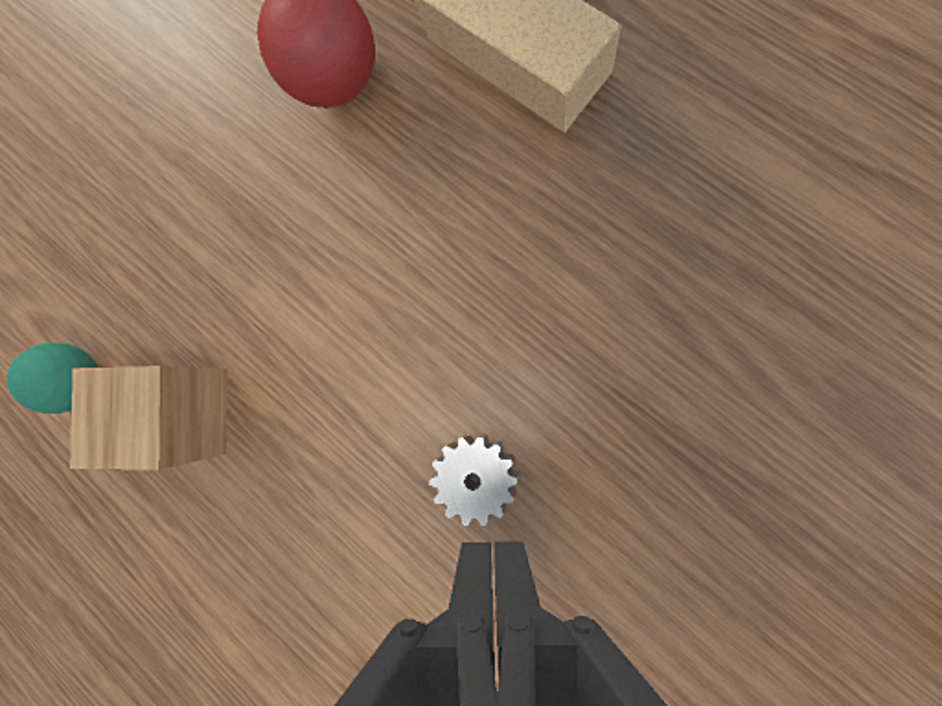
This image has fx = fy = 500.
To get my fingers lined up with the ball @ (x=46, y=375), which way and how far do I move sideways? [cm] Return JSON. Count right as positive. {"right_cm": -23.2}
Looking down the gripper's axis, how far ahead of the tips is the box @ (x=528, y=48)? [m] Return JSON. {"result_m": 0.095}
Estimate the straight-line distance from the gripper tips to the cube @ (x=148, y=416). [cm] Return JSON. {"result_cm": 18.0}
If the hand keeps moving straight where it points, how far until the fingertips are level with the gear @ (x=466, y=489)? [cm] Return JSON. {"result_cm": 7.6}
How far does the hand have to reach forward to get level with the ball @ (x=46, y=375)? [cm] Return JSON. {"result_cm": 10.1}
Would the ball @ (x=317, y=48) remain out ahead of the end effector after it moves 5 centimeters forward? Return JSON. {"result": true}
